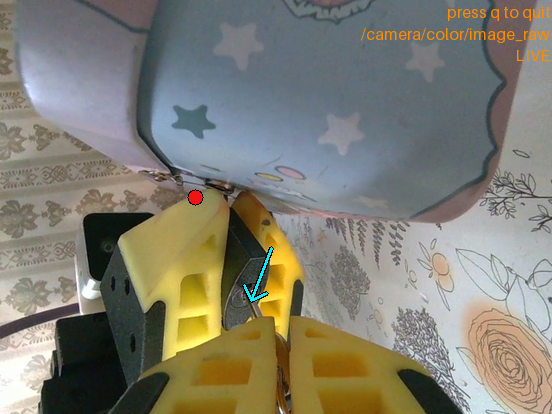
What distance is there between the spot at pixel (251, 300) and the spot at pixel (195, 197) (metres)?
~0.039 meters
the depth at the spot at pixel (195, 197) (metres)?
~0.114 meters
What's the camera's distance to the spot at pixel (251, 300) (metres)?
~0.110 meters
